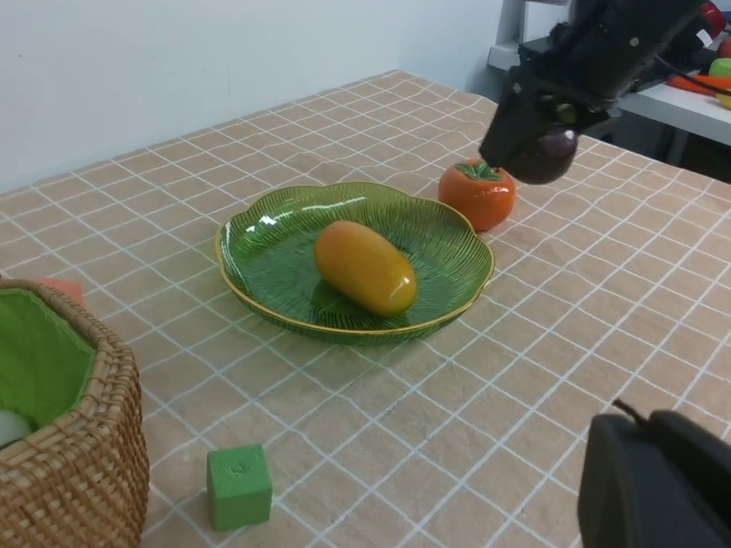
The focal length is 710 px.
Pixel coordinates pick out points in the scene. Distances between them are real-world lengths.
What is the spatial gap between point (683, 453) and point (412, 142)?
2.799 ft

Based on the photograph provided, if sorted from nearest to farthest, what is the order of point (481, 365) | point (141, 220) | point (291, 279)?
point (481, 365)
point (291, 279)
point (141, 220)

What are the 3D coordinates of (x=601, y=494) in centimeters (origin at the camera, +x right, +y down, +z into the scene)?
(3.5, 3.3, 10.7)

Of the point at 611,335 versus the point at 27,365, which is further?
the point at 611,335

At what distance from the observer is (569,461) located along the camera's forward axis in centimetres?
50.4

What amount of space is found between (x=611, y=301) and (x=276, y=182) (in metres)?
0.386

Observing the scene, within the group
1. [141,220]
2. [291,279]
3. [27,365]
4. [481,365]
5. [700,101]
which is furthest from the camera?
[700,101]

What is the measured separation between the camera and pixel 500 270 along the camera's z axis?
0.699m

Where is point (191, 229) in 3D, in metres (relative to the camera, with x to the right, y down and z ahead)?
(-0.175, -0.045, 0.715)

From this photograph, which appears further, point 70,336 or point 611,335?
point 611,335

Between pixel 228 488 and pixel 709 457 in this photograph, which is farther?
pixel 228 488

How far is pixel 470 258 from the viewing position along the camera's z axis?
663mm

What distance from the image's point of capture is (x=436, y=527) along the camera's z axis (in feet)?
1.474

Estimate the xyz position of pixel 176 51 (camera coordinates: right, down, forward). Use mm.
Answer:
(-222, -261, 841)

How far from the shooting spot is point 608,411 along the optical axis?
1.800ft

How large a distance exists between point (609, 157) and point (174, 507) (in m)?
0.718

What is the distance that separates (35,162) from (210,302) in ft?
0.982

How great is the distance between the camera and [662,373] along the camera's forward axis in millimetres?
591

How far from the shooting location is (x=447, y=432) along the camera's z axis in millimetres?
517

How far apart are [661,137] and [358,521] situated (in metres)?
1.027

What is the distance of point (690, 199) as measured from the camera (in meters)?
0.851

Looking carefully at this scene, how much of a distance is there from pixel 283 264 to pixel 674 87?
34.71 inches

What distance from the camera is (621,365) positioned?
0.595m
